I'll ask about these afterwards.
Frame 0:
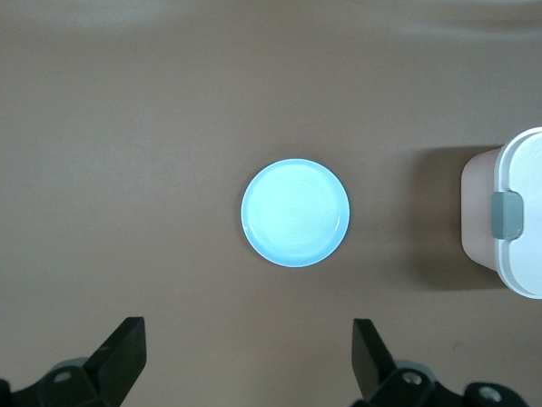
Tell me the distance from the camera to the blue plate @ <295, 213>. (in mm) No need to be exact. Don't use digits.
six hundred seventeen millimetres
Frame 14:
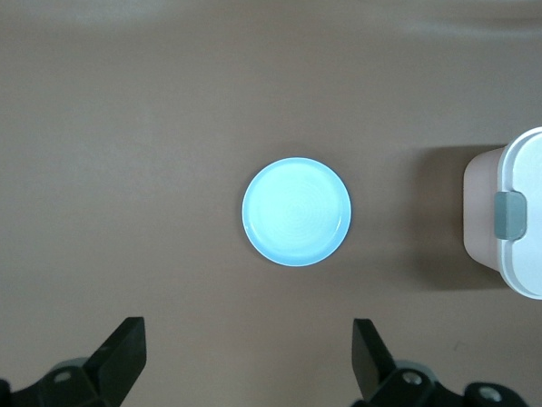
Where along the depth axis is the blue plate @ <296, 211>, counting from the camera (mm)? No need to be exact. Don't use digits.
six hundred thirteen millimetres
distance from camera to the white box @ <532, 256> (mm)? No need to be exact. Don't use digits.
four hundred seventy-four millimetres
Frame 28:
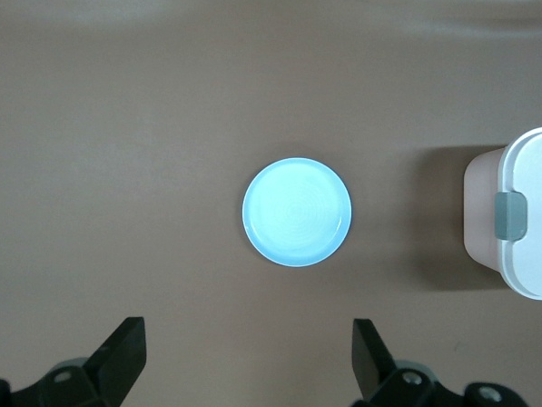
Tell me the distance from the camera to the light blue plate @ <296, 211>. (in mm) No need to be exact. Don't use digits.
six hundred thirteen millimetres
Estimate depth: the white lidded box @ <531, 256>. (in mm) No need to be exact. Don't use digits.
four hundred seventy-four millimetres
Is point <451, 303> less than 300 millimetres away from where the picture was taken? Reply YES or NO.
NO
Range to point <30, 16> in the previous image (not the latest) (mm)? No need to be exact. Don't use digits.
five hundred ninety millimetres
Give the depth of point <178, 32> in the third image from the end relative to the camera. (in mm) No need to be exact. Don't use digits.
six hundred four millimetres
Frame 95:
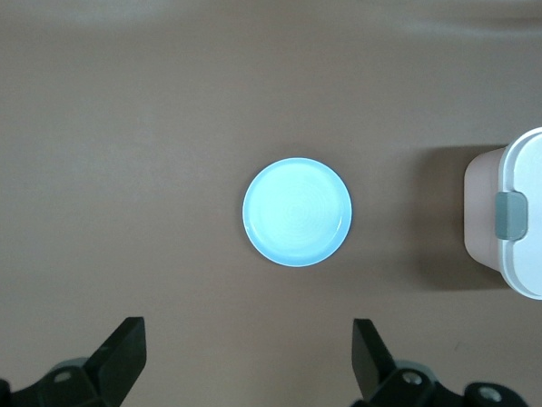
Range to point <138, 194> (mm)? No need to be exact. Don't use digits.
six hundred ten millimetres
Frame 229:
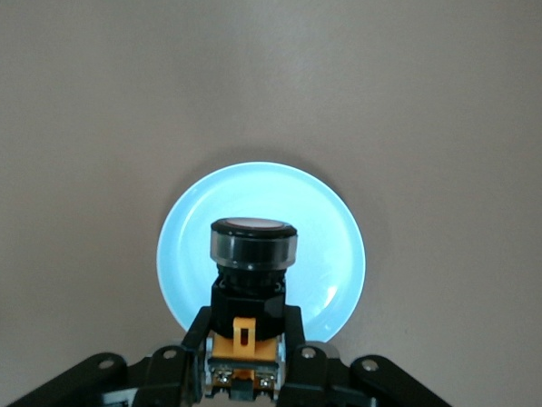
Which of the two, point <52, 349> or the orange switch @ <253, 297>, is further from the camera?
point <52, 349>
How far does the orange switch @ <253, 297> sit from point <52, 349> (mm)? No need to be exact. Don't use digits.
three hundred thirty-four millimetres
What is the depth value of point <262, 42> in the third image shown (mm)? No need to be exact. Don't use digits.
six hundred three millimetres
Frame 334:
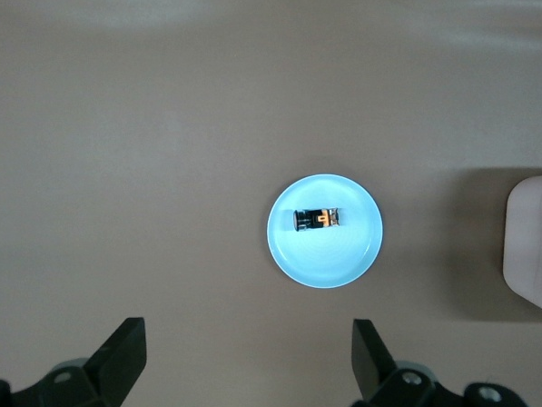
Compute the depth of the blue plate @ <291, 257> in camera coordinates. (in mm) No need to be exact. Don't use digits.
five hundred eighty-seven millimetres
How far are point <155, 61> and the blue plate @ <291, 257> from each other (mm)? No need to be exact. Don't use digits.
three hundred ninety-three millimetres
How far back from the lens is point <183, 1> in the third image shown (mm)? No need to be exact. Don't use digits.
five hundred ninety-seven millimetres
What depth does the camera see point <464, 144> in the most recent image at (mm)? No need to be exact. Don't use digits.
five hundred seventy-three millimetres
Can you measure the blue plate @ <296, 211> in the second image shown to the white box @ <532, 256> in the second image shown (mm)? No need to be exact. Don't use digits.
three hundred forty-six millimetres
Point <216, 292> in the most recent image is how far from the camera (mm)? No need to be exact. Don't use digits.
six hundred one millimetres
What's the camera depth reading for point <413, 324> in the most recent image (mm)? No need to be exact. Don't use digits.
five hundred ninety-seven millimetres
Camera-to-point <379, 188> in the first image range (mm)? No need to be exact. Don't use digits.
six hundred twenty-six millimetres
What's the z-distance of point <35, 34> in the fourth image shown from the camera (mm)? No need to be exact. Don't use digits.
five hundred ninety-two millimetres
